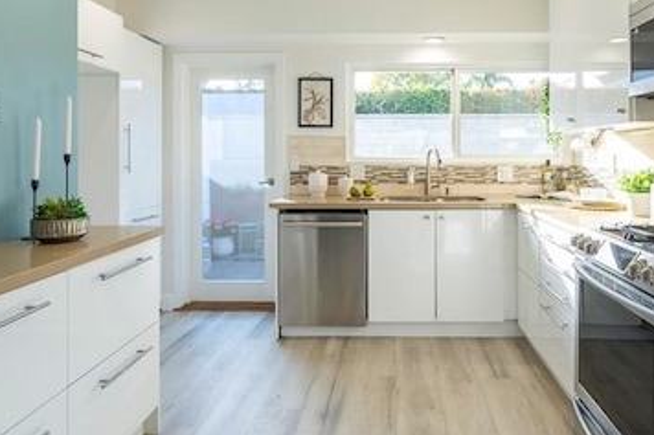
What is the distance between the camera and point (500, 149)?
12.8 feet

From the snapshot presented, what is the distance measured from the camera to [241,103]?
13.8 feet

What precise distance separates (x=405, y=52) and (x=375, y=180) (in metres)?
1.07

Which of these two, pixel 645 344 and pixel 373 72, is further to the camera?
pixel 373 72

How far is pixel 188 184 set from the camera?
4.30 meters

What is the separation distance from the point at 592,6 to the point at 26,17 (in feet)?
8.71

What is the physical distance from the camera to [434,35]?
3.53 metres

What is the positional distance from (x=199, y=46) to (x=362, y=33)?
4.49ft

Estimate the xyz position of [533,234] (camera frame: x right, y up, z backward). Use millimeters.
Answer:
(1251, -90, -2939)

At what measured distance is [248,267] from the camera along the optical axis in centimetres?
441

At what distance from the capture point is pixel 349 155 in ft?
13.3

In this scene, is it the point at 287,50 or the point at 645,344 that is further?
the point at 287,50

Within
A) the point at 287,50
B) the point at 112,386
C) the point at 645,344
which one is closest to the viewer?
the point at 645,344

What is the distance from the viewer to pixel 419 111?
397 cm

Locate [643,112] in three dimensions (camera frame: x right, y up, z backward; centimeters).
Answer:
(143, 47, -208)

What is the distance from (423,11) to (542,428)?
2.71m

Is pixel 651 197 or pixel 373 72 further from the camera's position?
pixel 373 72

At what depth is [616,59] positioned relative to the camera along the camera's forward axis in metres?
2.17

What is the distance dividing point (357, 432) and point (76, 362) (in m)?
1.22

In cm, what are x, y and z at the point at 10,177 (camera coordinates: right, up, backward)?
(-121, 17, -205)

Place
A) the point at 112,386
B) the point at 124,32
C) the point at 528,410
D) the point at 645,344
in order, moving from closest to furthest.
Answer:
the point at 645,344 → the point at 112,386 → the point at 528,410 → the point at 124,32

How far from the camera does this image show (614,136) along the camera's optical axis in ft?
9.93

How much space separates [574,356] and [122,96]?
3.08m
